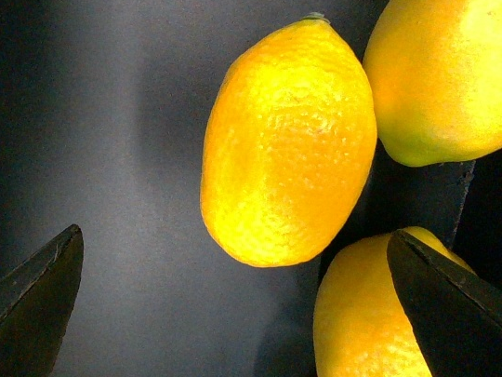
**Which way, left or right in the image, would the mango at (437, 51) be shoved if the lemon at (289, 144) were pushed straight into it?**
Right.

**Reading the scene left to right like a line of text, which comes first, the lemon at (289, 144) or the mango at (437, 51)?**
The lemon.

